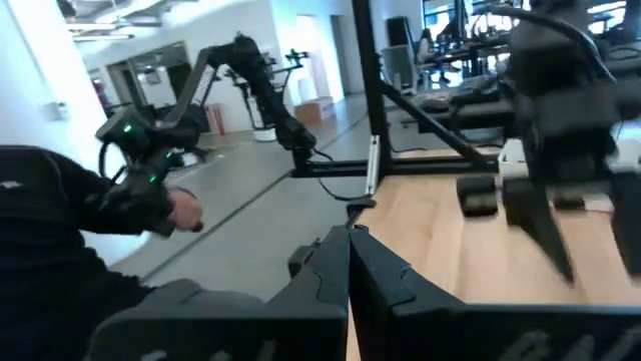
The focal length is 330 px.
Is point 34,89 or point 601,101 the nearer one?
point 601,101

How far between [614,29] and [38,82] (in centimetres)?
305.9

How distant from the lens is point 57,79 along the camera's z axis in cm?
224.9

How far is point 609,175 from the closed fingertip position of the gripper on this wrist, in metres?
0.259

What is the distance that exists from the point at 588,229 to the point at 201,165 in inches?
184.19

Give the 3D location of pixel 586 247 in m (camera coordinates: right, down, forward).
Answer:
(0.372, 0.089, 0.444)

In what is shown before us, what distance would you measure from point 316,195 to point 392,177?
2122 mm

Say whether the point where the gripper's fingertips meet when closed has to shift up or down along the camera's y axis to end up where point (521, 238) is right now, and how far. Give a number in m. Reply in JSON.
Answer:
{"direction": "down", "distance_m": 0.066}

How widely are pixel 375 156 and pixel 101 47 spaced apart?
609.8 centimetres

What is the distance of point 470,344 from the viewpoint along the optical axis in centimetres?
3.6

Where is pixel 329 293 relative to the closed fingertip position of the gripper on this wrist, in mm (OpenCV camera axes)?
(-8, 3, -47)

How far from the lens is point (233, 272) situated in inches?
80.58

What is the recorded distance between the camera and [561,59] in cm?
25.7

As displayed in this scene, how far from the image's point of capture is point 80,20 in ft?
16.096

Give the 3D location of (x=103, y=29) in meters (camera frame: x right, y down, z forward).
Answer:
(-3.389, -2.425, 5.093)

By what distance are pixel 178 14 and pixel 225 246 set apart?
14.703 feet

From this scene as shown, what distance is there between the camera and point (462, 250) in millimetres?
494

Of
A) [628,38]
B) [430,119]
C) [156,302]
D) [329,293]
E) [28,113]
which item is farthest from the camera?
[28,113]

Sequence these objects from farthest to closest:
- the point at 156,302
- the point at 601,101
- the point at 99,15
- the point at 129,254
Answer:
the point at 99,15
the point at 129,254
the point at 156,302
the point at 601,101

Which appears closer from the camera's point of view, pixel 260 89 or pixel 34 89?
pixel 260 89

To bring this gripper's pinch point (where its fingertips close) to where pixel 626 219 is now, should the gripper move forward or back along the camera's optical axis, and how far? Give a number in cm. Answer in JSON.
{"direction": "forward", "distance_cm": 12.9}

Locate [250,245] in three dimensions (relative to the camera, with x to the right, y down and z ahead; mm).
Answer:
(-474, 444, 2310)

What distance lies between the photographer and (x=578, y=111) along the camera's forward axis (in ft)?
0.793

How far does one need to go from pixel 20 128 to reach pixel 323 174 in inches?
87.40

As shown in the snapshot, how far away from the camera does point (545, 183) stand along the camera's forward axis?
10.83 inches

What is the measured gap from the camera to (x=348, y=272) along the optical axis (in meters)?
0.072
